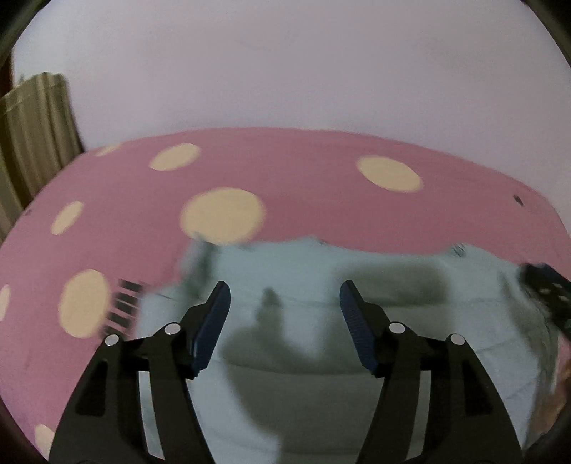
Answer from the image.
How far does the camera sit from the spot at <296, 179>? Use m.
~0.315m.
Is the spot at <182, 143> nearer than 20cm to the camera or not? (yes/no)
No.
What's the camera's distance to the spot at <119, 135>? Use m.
~0.536m.
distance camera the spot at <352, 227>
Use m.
~0.250m.
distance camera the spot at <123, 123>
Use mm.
~504mm.
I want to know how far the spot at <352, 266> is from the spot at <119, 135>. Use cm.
~79.3cm.
